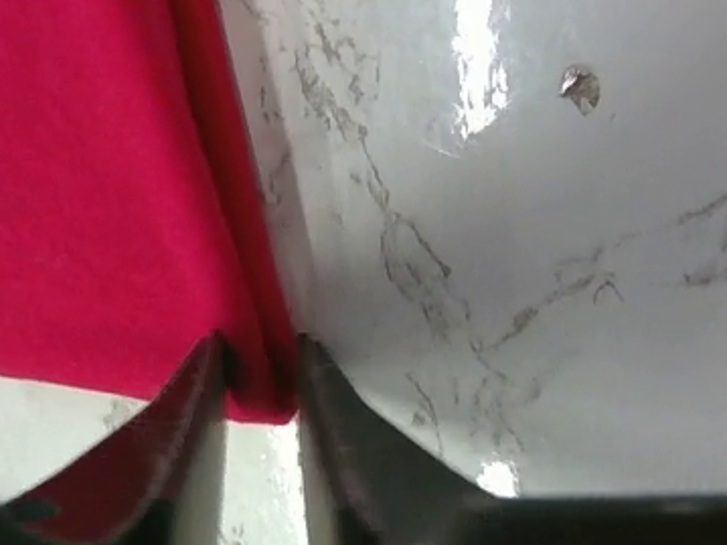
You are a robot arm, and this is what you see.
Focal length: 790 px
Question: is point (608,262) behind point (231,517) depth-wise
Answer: Nope

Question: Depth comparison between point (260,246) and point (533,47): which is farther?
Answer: point (260,246)

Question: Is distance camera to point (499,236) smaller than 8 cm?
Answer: Nope

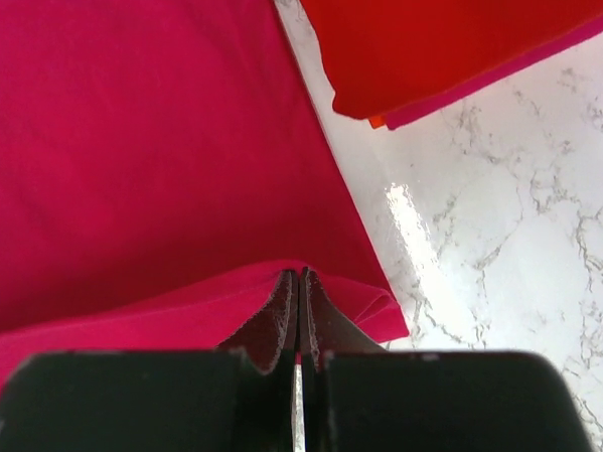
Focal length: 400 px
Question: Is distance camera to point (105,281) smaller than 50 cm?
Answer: Yep

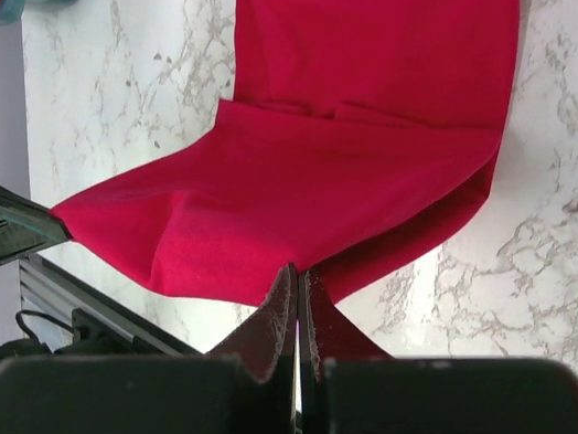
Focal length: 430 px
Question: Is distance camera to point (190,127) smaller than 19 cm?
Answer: Nope

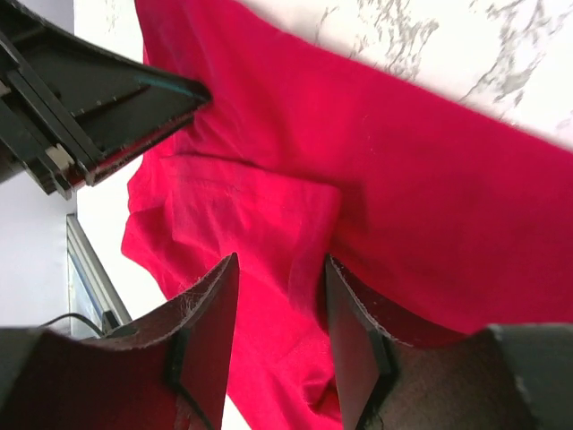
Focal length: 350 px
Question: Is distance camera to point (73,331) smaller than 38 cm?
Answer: Nope

